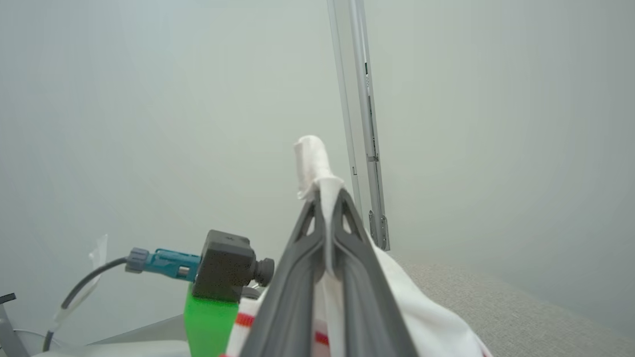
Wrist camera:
Please tell me the depth of the spot at pixel <288, 98> as seen from the camera.
approx. 97.1 centimeters

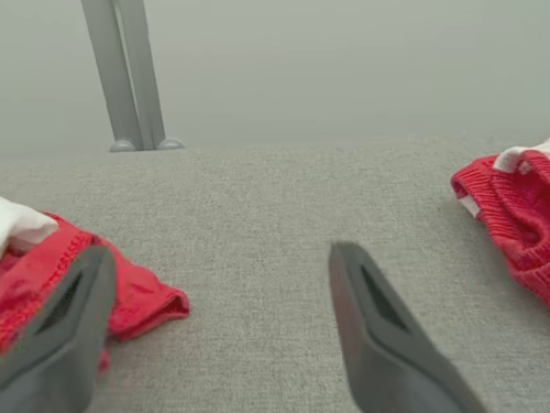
Please tell me the depth of the spot at pixel <287, 210> as seen from the camera.
approx. 35.1 centimeters

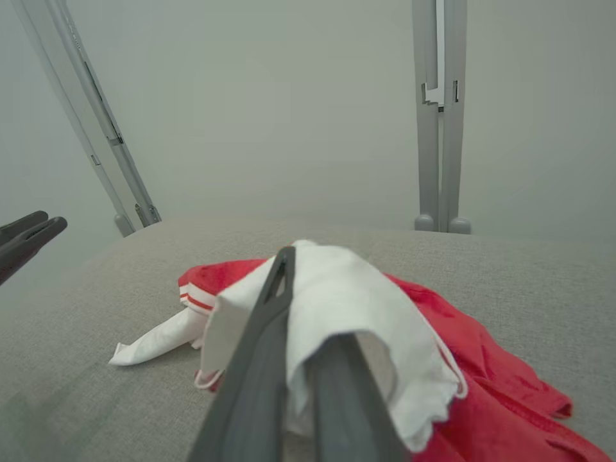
Please tell me the depth of the spot at pixel <102, 287> as seen from the camera.
approx. 42.3 centimeters

